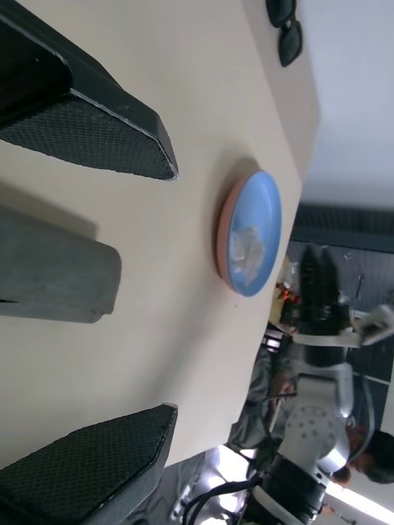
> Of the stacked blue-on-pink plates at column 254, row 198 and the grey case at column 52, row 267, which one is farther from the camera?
The stacked blue-on-pink plates.
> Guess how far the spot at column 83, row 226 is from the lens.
25.7 centimeters.
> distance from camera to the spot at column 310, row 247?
40.8 centimeters.
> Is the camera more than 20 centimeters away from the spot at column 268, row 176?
Yes.
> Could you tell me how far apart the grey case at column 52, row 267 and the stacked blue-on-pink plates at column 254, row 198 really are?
38.5 centimeters.
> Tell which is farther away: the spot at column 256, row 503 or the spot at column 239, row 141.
The spot at column 239, row 141.
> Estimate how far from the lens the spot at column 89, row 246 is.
23.1 centimeters.
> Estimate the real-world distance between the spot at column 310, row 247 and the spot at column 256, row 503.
29.1 centimeters.
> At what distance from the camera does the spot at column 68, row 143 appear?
7.4 centimeters.
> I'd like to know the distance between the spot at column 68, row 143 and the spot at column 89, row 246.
16.5 centimeters.
